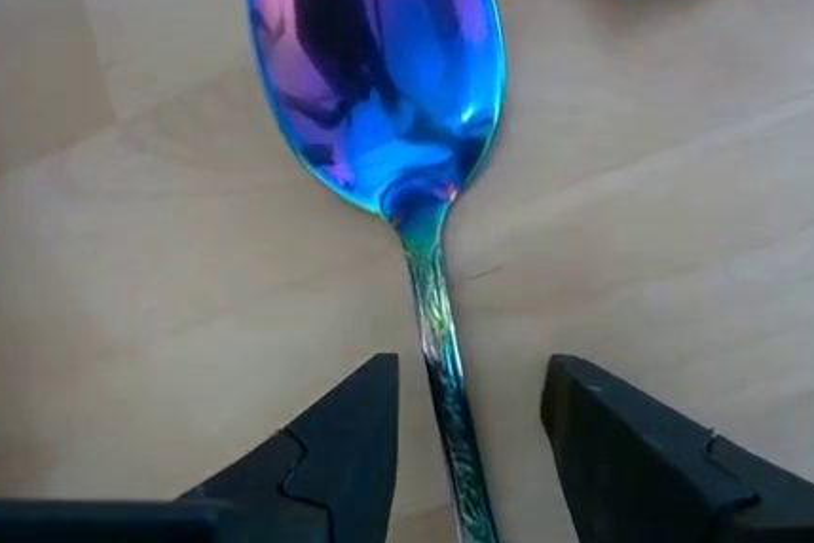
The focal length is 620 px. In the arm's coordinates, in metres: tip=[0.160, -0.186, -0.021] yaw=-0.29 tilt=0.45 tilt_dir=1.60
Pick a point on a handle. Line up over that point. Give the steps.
Handle: pixel (448, 433)
Where the gripper would land: (462, 376)
Error right in the picture ≈ -0.003 m
Error up in the picture ≈ -0.009 m
Picture right, in the arm's axes = (cos(yaw), sin(yaw)) = (cos(-0.29), sin(-0.29)) = (0.958, -0.286)
Picture up, in the arm's axes = (-sin(yaw), cos(yaw)) = (0.286, 0.958)
Move = error right × picture right + error up × picture up = -0.003 × (0.958, -0.286) + (-0.009) × (0.286, 0.958) = (-0.005, -0.008) m
Goal = tip + move = (0.160, -0.186) + (-0.005, -0.008) = (0.155, -0.194) m
Distance to move = √((-0.005)² + (-0.008)²) = 0.009 m
Lined up before the move (within 0.02 m)? 0.009 < 0.02, so yes
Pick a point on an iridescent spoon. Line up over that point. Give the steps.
Iridescent spoon: pixel (372, 54)
Where the gripper would land: (462, 376)
Error right in the picture ≈ -0.014 m
Error up in the picture ≈ 0.055 m
Picture right, in the arm's axes = (cos(yaw), sin(yaw)) = (cos(-0.29), sin(-0.29)) = (0.958, -0.286)
Picture up, in the arm's axes = (-sin(yaw), cos(yaw)) = (0.286, 0.958)
Move = error right × picture right + error up × picture up = -0.014 × (0.958, -0.286) + 0.055 × (0.286, 0.958) = (0.002, 0.057) m
Goal = tip + move = (0.160, -0.186) + (0.002, 0.057) = (0.162, -0.129) m
Distance to move = √(0.002² + 0.057²) = 0.057 m
Lined up before the move (within 0.02 m)? 0.057 ≥ 0.02, so no
